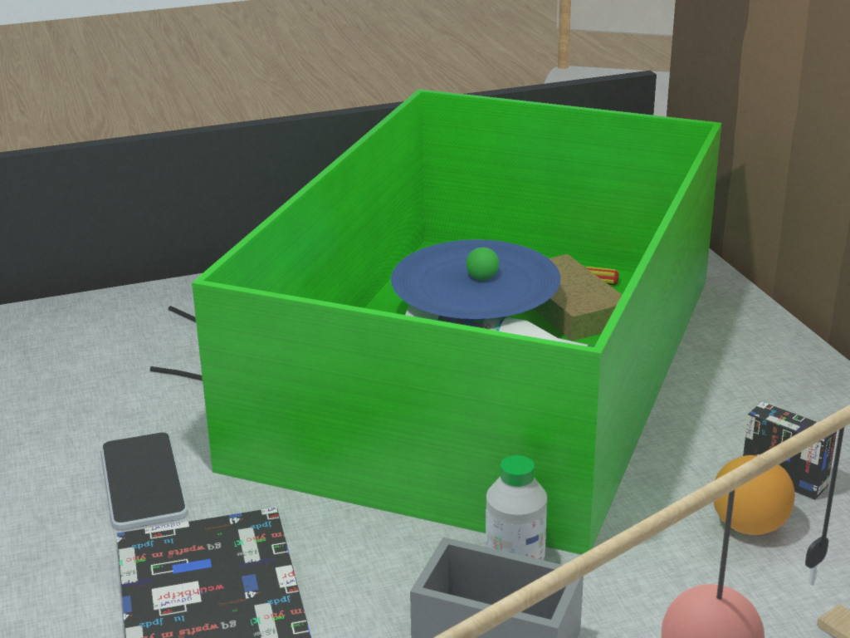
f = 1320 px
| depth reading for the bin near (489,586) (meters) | 1.2 |
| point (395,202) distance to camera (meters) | 1.7 |
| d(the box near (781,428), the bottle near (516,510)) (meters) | 0.3 |
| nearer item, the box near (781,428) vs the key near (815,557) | key |
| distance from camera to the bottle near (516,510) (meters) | 1.2 |
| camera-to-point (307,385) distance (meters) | 1.3 |
